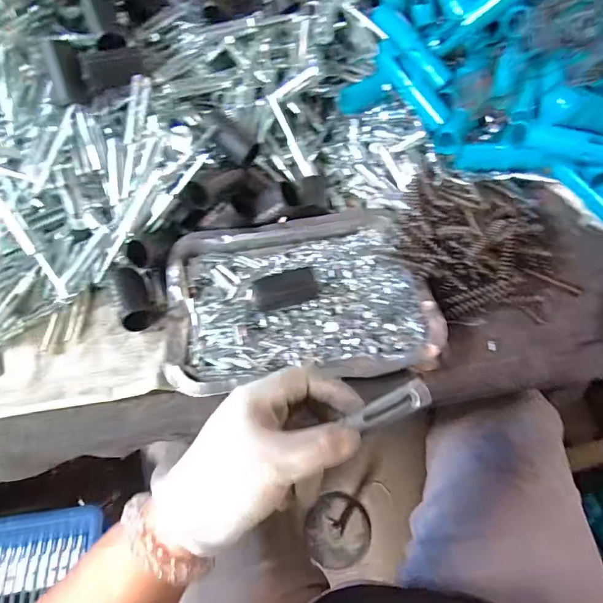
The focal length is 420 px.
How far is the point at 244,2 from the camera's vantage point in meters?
0.531

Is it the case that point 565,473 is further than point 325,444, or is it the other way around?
point 565,473

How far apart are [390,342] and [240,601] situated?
0.291 m

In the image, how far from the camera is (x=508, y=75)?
525 mm

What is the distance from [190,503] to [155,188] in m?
0.319

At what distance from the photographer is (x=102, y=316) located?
43.8 cm

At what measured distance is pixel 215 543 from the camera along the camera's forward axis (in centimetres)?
22.5

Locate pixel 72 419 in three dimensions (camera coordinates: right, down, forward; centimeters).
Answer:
(-20.3, 10.5, 37.3)

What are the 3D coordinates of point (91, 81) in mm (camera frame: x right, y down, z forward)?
(-229, -239, 458)

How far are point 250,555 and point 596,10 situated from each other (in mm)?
684

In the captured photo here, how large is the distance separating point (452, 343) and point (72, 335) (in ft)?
1.226

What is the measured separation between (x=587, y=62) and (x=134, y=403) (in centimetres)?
60.1

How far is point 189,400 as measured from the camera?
371 millimetres

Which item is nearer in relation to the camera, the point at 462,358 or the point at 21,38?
the point at 462,358

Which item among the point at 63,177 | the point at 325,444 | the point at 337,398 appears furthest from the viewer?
the point at 63,177

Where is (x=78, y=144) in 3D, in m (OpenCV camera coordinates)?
(-0.245, -0.173, 0.464)

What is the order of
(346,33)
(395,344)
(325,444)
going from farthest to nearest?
(346,33) > (395,344) > (325,444)

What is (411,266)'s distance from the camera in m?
0.420

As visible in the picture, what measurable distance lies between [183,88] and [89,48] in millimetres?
102

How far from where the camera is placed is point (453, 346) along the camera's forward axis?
39.7cm

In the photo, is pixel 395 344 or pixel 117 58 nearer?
pixel 395 344

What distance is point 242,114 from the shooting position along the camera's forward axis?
49.8 cm

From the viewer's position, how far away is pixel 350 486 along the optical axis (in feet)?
3.091
